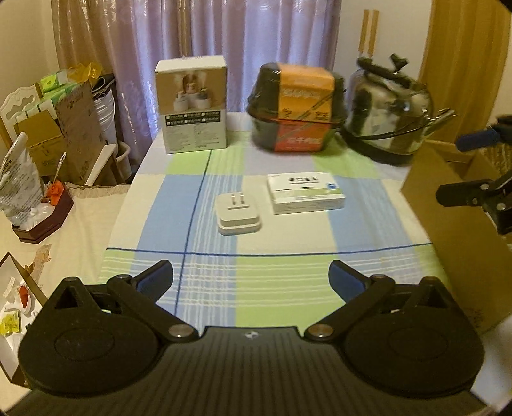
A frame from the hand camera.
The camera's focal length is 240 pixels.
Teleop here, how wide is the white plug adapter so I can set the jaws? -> 5.8 centimetres.
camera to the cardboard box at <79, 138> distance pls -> 84.4 centimetres.
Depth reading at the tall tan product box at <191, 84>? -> 38.4 centimetres.
